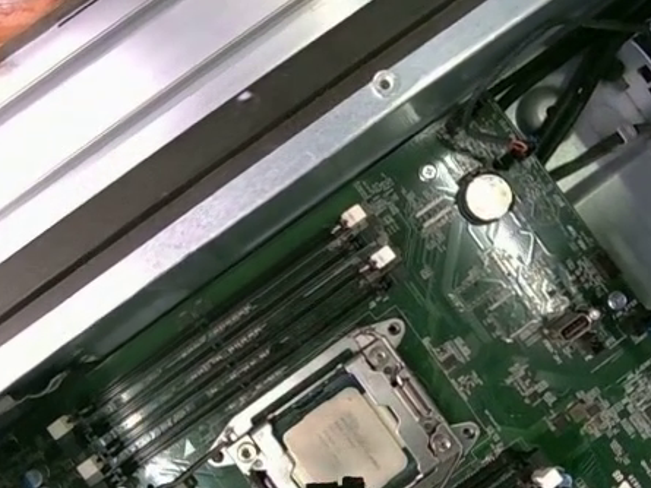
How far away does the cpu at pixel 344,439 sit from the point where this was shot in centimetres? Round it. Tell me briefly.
Looks like 24cm.
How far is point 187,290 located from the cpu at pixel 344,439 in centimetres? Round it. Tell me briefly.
~9cm
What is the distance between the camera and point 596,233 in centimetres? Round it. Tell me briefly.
The depth is 27cm.
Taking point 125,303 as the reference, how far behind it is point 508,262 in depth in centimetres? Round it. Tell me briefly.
Looks like 15cm.
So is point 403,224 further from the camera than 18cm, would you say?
Yes
